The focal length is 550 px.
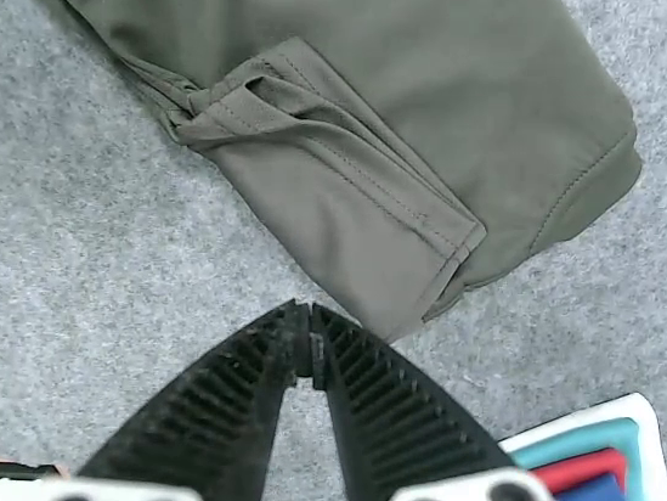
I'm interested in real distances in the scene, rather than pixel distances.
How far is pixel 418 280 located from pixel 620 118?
0.113 metres

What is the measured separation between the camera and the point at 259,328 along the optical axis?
0.121 m

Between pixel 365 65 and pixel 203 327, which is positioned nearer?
pixel 365 65

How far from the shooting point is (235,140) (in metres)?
0.230

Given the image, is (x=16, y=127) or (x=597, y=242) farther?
(x=597, y=242)

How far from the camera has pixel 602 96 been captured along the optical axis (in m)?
0.235

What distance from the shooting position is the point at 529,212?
0.251 m

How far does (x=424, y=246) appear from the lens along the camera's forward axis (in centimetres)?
25.1

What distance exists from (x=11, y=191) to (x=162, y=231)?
2.41 inches

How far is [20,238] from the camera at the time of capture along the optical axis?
238 mm

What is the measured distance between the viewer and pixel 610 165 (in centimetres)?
24.6

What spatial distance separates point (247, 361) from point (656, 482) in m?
0.279

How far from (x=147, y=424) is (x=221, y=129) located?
157 mm

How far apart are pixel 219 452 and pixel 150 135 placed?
0.560 ft

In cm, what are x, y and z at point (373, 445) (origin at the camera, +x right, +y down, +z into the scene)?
(0.7, 3.2, 9.0)

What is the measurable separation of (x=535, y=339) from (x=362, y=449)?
0.672ft

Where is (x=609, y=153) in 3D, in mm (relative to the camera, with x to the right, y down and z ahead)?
(123, -43, 244)

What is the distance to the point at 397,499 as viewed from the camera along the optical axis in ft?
0.246

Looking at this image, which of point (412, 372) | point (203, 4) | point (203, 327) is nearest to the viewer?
point (412, 372)

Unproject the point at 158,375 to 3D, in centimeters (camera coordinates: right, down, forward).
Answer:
(-8.2, 5.9, 26.3)

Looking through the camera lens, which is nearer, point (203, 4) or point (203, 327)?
point (203, 4)

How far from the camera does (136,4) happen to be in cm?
21.0

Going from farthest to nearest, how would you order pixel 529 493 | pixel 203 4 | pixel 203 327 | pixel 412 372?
pixel 203 327 > pixel 203 4 > pixel 412 372 > pixel 529 493
